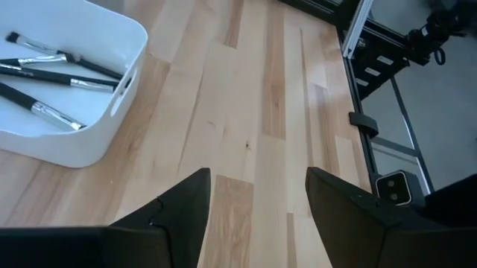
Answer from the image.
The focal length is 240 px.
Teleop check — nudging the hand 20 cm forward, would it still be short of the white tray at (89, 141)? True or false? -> False
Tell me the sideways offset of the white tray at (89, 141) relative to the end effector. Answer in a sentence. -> The left-right offset of the white tray at (89, 141) with respect to the end effector is 130 mm left.
